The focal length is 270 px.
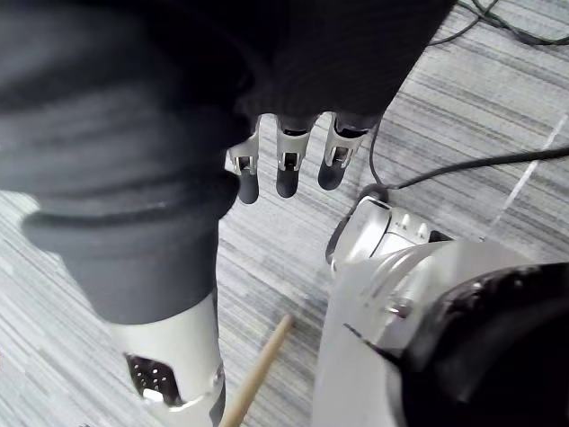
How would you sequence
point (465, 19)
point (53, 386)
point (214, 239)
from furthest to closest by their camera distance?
point (53, 386) → point (465, 19) → point (214, 239)

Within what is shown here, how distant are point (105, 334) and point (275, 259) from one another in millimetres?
580

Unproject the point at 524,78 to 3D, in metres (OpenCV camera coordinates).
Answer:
(0.428, -0.240, 0.502)

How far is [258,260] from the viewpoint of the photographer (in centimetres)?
63.5

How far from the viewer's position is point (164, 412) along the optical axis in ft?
0.23

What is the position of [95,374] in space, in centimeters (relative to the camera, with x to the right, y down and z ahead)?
(-57.0, 48.6, 78.3)

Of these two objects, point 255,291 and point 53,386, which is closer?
point 255,291

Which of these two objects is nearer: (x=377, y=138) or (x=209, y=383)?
(x=209, y=383)

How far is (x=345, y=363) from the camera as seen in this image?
135mm

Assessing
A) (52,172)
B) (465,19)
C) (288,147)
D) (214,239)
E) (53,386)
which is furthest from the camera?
(53,386)

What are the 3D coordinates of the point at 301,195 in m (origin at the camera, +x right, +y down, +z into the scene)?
(0.037, -0.040, 0.607)

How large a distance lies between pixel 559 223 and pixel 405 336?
565mm

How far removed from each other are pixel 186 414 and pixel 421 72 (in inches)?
25.37

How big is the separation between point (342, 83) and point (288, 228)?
21.56 inches

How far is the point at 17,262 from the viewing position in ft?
2.82

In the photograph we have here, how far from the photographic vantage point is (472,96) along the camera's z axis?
0.52 meters

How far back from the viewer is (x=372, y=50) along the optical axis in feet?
0.21

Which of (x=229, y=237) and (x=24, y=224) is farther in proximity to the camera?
(x=229, y=237)

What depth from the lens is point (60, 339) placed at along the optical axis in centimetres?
81.8

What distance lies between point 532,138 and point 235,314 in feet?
2.28

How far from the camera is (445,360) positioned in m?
0.11

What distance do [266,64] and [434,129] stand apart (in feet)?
1.90

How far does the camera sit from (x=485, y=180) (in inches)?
20.45
